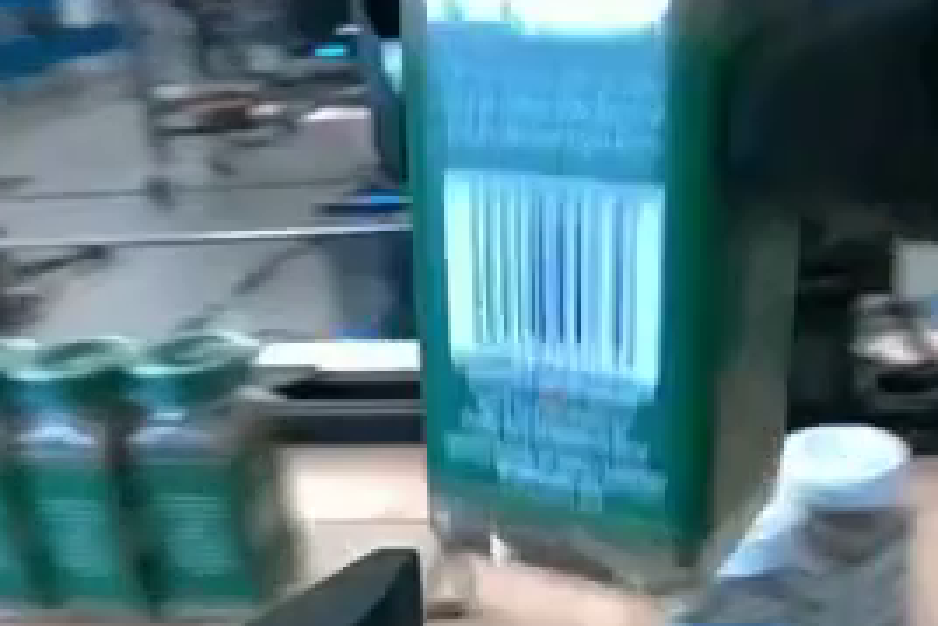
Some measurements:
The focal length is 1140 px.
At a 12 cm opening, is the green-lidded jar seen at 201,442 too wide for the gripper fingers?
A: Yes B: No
B
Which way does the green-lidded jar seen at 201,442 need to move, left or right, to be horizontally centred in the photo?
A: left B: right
B
